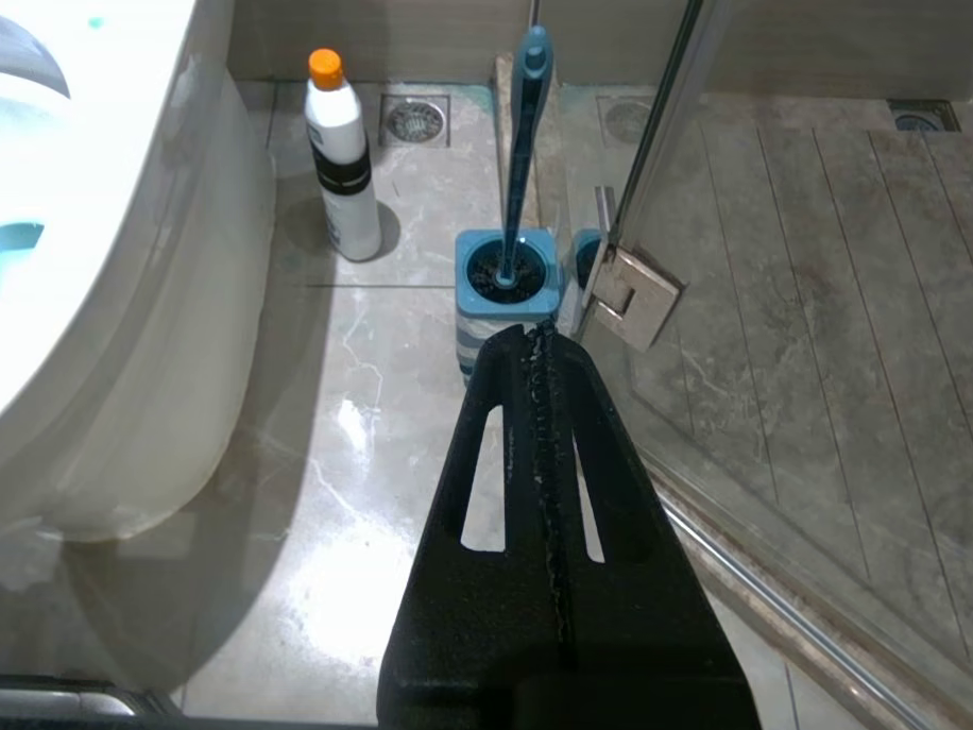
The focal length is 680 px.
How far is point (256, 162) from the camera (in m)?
0.823
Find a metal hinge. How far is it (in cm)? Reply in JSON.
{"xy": [633, 293], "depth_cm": 48.6}
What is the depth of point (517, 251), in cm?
66.0
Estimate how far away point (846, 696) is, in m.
0.619
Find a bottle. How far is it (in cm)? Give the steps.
Position in the image: (336, 129)
Endpoints: (314, 159), (368, 150)
Apparent span = sqrt((368 - 314)^2 + (159 - 150)^2) = 55 px
Physical span: about 5.5 cm
Distance = focal length * physical span / apparent span = 680 * 5.5 / 55 = 68.0 cm
